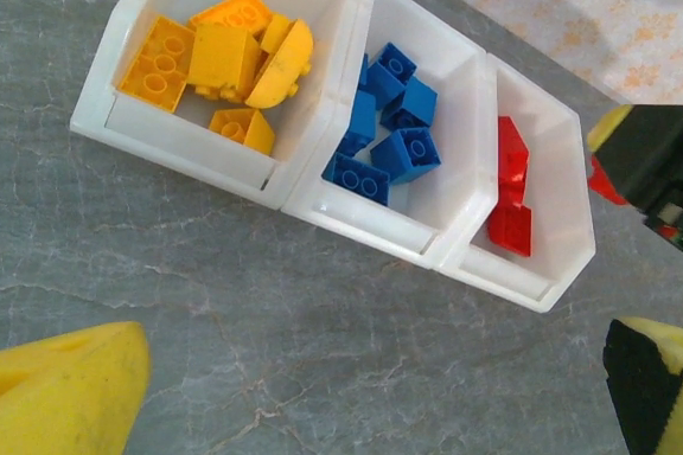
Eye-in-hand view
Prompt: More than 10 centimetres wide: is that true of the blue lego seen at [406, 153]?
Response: No.

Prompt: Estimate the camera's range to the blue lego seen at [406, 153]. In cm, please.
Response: About 33.7 centimetres from the camera.

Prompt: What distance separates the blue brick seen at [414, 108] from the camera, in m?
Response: 0.379 metres from the camera.

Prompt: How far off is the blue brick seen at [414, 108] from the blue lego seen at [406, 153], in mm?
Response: Straight line: 58 millimetres.

